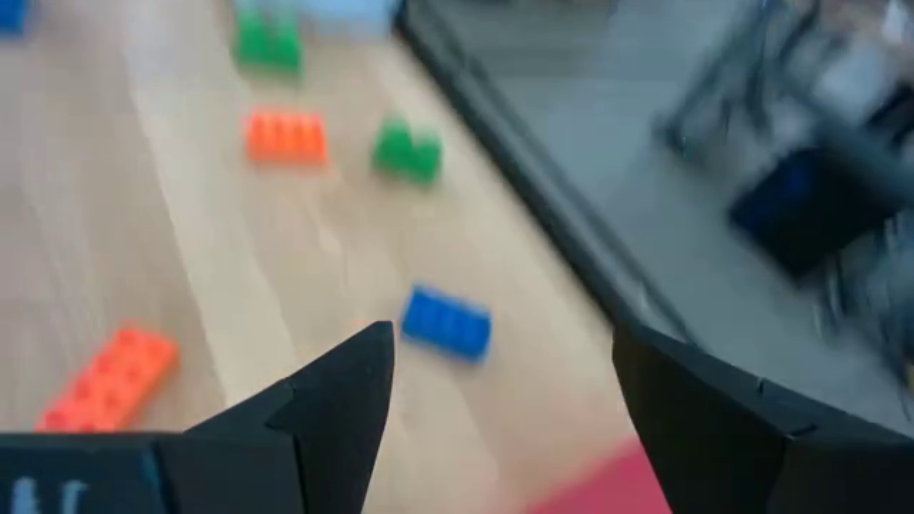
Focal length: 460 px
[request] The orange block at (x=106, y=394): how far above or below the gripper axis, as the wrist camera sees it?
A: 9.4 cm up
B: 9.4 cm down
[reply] B
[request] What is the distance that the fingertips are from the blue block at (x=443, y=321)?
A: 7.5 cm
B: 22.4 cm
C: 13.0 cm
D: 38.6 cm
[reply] B
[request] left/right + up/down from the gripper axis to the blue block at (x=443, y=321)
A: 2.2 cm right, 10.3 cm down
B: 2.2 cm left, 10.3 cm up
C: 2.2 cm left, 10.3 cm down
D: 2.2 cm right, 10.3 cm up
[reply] C
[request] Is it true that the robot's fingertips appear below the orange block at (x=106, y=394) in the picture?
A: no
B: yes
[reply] A
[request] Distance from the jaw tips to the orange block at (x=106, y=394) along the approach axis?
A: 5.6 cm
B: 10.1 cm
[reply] B
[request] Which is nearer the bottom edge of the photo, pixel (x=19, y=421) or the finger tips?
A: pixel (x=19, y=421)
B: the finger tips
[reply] A
